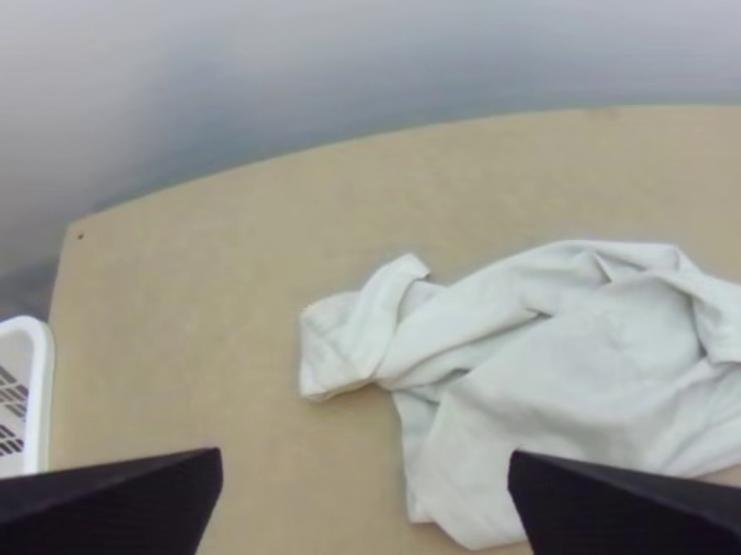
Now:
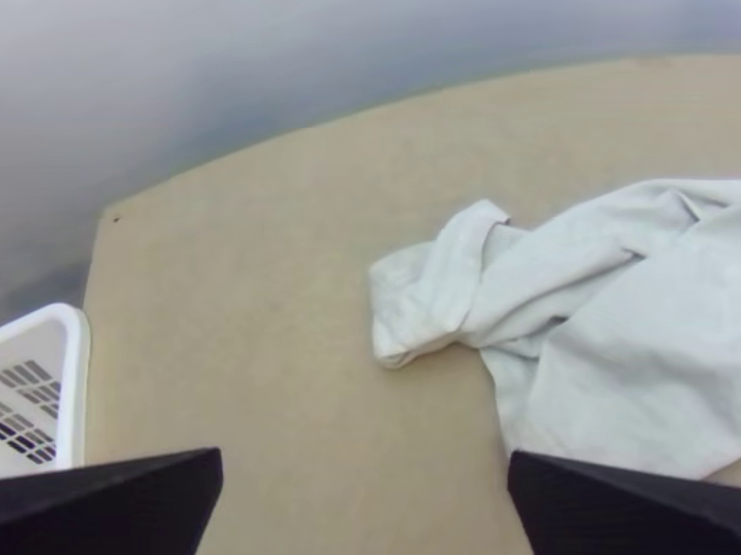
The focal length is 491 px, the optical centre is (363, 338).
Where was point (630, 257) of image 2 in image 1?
[536, 316]
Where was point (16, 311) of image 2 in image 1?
out of view
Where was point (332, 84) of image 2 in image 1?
[290, 114]
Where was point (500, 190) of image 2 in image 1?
[429, 240]
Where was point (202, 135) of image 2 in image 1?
[165, 155]
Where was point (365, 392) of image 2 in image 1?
[291, 422]
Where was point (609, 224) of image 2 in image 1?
[520, 284]
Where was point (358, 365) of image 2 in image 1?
[287, 398]
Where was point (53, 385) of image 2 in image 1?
[18, 388]
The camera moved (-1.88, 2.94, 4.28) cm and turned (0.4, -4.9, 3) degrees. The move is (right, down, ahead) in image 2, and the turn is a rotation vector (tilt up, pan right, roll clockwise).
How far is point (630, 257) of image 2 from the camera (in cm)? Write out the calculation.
Same point in image 1: (536, 316)
Lens distortion: too large to triangulate
Depth: about 25.8 cm
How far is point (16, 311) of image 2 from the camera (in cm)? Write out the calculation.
Same point in image 1: out of view, so can't triangulate
Depth: about 73.2 cm
